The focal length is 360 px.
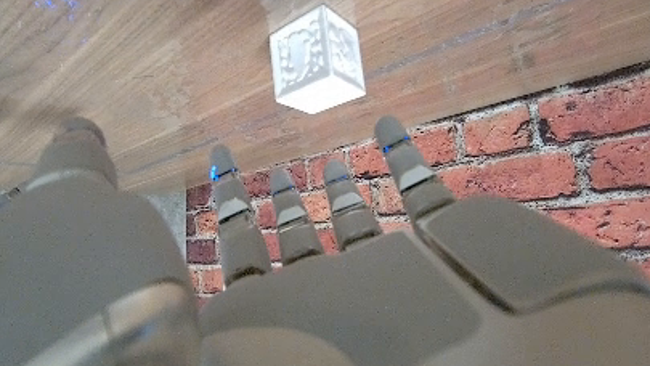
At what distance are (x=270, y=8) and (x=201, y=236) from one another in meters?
0.763

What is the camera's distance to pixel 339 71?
0.265 metres

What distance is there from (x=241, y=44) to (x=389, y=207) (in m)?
0.444

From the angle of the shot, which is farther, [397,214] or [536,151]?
[397,214]

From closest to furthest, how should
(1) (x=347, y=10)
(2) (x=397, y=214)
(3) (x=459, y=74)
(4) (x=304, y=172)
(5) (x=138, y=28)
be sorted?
(5) (x=138, y=28) < (1) (x=347, y=10) < (3) (x=459, y=74) < (2) (x=397, y=214) < (4) (x=304, y=172)

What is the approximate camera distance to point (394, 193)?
66.7 centimetres

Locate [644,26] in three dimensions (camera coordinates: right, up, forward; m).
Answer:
(0.305, 0.142, 0.409)

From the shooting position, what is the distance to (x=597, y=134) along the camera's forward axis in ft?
1.774

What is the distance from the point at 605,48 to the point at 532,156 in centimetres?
15.7

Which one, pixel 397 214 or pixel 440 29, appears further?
pixel 397 214

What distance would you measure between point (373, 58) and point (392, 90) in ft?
0.351

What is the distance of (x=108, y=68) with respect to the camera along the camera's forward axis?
28.2cm

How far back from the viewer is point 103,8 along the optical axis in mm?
213

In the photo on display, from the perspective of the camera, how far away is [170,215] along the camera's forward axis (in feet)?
3.233

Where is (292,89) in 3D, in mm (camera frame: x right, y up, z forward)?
(-26, 66, 271)

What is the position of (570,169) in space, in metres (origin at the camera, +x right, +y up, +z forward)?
(0.323, 0.018, 0.551)

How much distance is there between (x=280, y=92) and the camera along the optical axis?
278 mm

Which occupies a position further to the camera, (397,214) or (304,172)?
(304,172)

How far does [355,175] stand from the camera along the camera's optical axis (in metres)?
0.702

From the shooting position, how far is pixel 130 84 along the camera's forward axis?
0.318 meters

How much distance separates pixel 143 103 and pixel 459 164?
481 millimetres

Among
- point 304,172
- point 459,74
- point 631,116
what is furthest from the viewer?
point 304,172

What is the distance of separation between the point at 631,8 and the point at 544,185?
24.8cm
